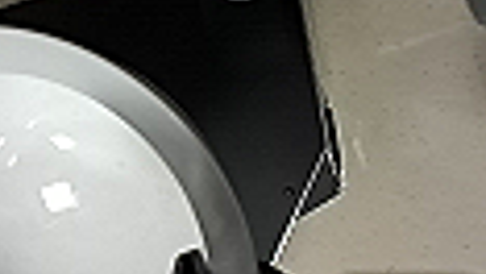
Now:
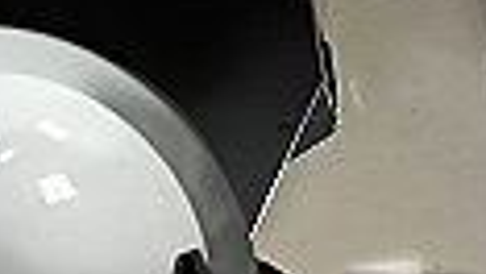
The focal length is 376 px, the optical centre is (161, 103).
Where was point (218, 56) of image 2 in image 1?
[224, 119]
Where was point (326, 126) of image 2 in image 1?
[330, 190]
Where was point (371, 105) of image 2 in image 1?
[375, 164]
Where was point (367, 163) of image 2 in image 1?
[373, 223]
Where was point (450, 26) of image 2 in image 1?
[450, 90]
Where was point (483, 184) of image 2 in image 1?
out of view
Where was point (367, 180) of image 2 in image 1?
[373, 240]
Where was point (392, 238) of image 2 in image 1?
out of view
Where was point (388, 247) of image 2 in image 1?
out of view
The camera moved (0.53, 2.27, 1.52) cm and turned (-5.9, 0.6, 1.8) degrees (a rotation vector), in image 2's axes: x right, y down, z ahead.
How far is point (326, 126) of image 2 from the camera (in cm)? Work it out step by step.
In image 1: (330, 190)
Lens distortion: small
Corrected for the turn = (330, 190) rotated by (5.9, -0.6, -1.8) degrees = (324, 145)
Shift in y = 145 - 126 = 19 px
Pixels from centre = 145 - 103 = 42 px
Depth = (focal length · move down - pixels from centre · move ahead) / shift = (376 · 2.27 - 42 · 1.52) / 19 = (853.52 - 63.84) / 19 = 789.68 / 19 = 41.6 cm
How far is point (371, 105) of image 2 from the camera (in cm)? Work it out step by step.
In image 1: (375, 164)
Lens distortion: small
Corrected for the turn = (375, 164) rotated by (5.9, -0.6, -1.8) degrees = (369, 118)
Shift in y = 118 - 105 = 13 px
Pixels from centre = 118 - 103 = 15 px
Depth = (focal length · move down - pixels from centre · move ahead) / shift = (376 · 2.27 - 15 · 1.52) / 13 = (853.52 - 22.8) / 13 = 830.72 / 13 = 63.9 cm
